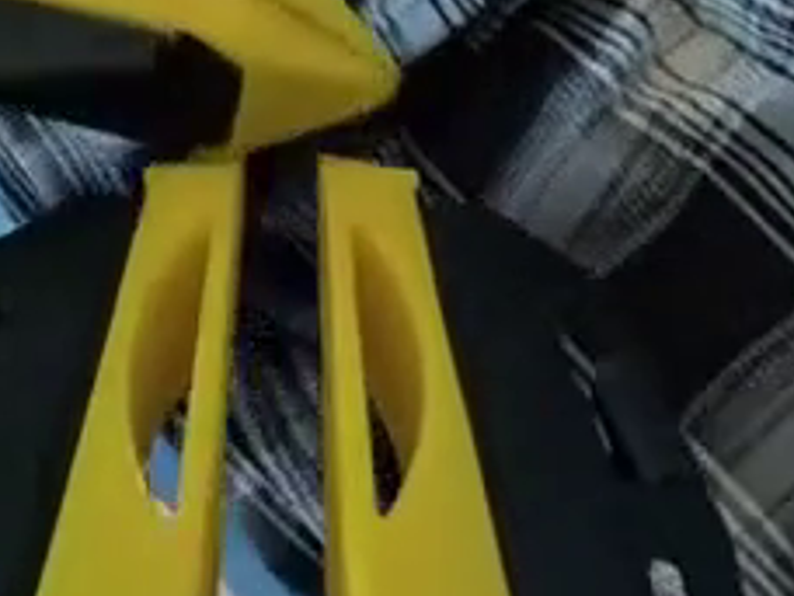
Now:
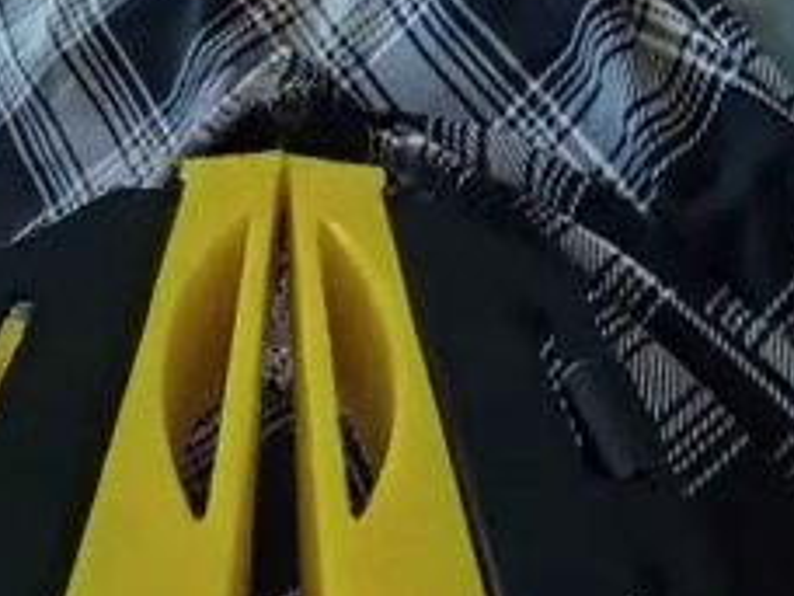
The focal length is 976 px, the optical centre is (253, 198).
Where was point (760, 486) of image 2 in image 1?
out of view
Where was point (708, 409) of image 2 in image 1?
out of view
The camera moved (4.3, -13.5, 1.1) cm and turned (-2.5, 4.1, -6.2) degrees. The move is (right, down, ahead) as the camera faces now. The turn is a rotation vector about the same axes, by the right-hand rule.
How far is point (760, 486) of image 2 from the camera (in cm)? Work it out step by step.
Same point in image 1: out of view, so can't triangulate
Depth ≈ 21.0 cm
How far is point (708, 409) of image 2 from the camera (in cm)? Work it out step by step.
Same point in image 1: out of view, so can't triangulate
Depth ≈ 22.2 cm
